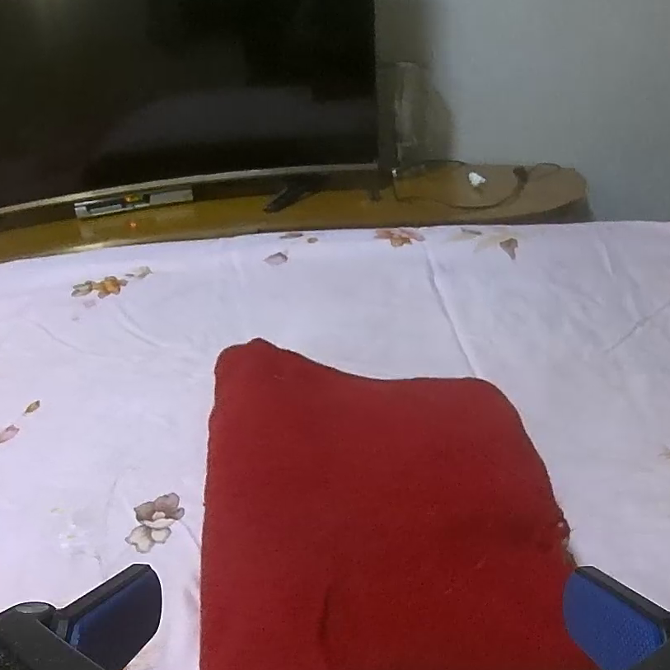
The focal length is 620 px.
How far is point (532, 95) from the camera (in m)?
1.324
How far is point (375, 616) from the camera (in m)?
0.319
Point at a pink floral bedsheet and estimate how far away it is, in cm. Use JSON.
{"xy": [653, 349], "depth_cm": 59.5}
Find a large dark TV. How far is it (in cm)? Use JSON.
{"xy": [126, 60], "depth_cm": 100.7}
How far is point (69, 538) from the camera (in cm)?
40.9
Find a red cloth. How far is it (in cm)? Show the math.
Pixel: (373, 538)
Opposite edges: (200, 542), (567, 524)
Apparent size = sqrt((567 - 200)^2 + (542 - 524)^2) = 367 px
Real size: about 22.2 cm
Depth = focal length * real size / apparent size = 620 * 22.2 / 367 = 37.5 cm
